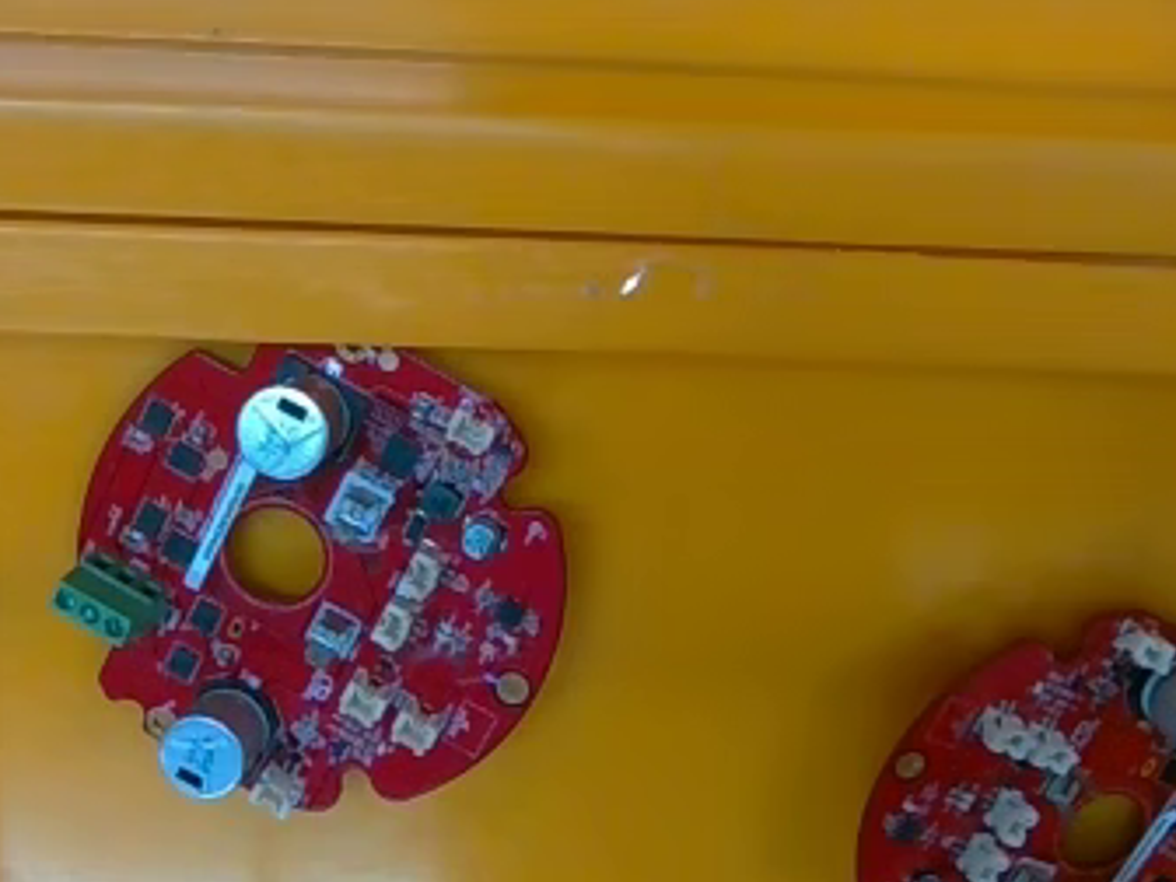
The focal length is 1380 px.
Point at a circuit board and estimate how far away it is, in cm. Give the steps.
Pixel: (425, 621)
Opposite edges: (112, 433), (531, 701)
Size in the image = sqrt((531 - 112)^2 + (701 - 433)^2) = 497 px
True size: about 9.1 cm
Distance = focal length * true size / size in the image = 1380 * 9.1 / 497 = 25.3 cm
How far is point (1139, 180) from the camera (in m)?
0.183
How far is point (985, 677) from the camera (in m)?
0.263
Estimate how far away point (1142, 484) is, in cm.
26.6
